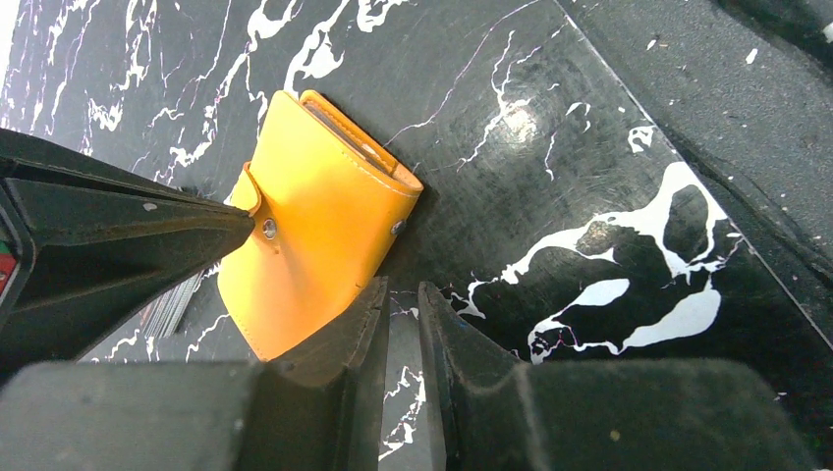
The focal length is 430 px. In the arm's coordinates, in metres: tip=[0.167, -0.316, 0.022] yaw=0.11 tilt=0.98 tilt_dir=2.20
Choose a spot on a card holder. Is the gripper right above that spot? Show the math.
Card holder: pixel (328, 191)
Where the gripper would land: (416, 286)
Gap right in the image ~ -0.025 m
Gap up in the image ~ 0.034 m
Image right, in the arm's axes = (cos(yaw), sin(yaw)) = (cos(0.11), sin(0.11)) = (0.994, 0.110)
Image up, in the arm's axes = (-sin(yaw), cos(yaw)) = (-0.110, 0.994)
Move = gap right * image right + gap up * image up = -0.025 * (0.994, 0.110) + 0.034 * (-0.110, 0.994) = (-0.029, 0.031) m
Goal = tip + move = (0.167, -0.316) + (-0.029, 0.031) = (0.138, -0.285) m
Length of the move = sqrt((-0.029)**2 + 0.031**2) = 0.042 m
Lined up (within 0.02 m)? 0.042 >= 0.02, so no
